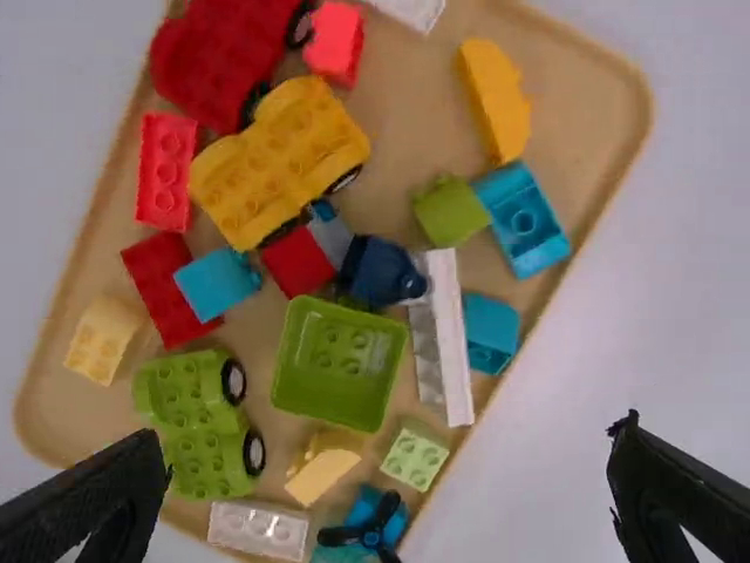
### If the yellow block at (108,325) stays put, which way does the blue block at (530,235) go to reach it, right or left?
left

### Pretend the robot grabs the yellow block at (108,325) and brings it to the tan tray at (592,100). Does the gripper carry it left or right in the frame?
right

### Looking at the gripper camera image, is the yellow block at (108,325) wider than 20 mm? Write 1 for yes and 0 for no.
1

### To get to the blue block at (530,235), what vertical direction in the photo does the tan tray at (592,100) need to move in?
down

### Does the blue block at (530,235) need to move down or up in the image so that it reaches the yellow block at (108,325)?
down

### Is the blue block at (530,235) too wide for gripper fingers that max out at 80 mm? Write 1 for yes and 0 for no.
0

